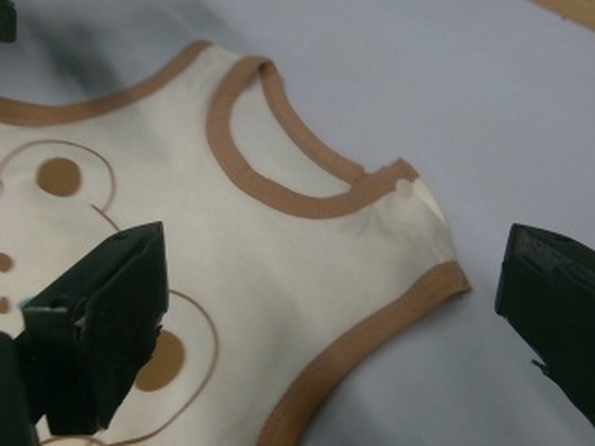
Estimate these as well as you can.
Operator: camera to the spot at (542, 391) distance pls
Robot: 14.2cm.
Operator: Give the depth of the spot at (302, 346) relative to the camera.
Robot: 15.3cm.
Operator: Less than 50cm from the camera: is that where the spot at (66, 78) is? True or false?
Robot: True.
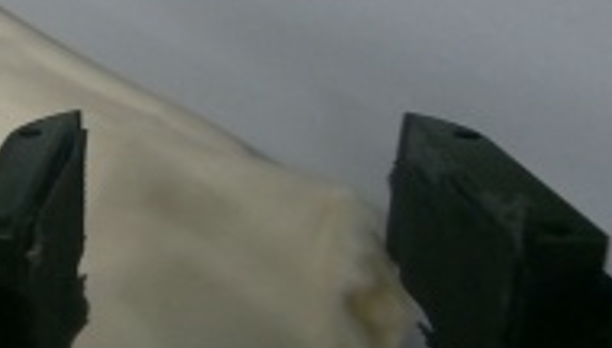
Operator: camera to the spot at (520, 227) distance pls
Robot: 7.6cm.
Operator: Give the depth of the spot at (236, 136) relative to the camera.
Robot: 14.2cm.
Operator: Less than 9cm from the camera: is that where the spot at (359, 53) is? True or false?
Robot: False.
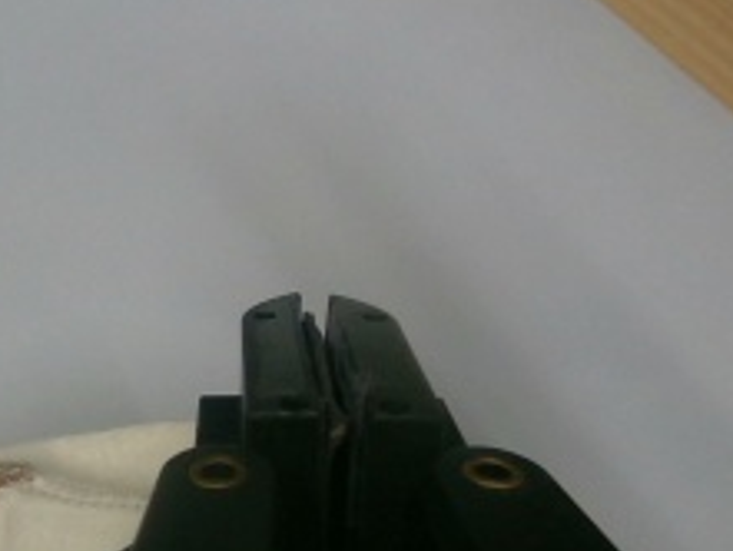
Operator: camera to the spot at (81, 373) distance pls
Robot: 17.0cm.
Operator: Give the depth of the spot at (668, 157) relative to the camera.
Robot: 22.8cm.
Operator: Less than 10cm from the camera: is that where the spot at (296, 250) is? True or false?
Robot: False.
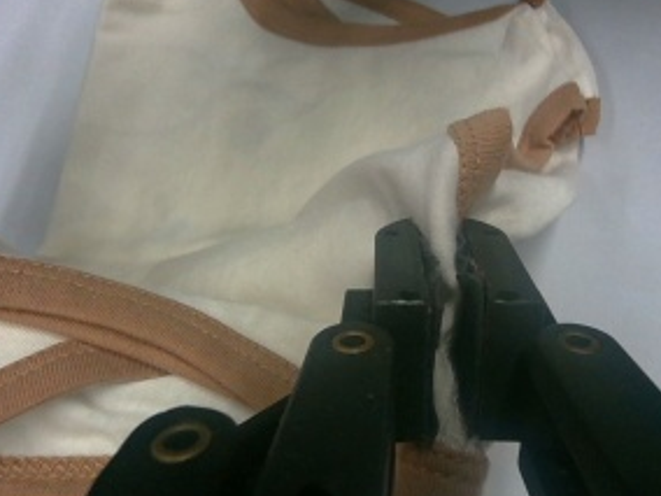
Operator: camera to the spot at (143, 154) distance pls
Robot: 24.4cm.
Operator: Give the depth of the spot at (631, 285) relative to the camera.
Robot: 14.4cm.
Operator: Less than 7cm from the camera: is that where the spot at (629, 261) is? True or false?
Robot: False.
